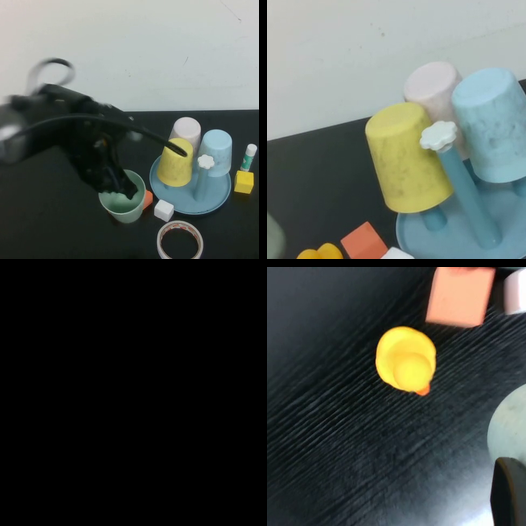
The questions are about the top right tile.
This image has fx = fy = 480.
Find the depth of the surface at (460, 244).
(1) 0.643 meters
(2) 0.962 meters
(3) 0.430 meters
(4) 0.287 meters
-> (3)
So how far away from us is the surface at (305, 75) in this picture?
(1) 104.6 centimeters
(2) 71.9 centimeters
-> (2)
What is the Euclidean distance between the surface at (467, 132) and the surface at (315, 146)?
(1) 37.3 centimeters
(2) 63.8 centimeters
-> (1)
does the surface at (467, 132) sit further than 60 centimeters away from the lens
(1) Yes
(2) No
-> (2)
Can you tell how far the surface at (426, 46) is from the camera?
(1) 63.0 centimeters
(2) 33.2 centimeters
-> (1)
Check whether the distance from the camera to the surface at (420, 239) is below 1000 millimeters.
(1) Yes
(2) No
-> (1)
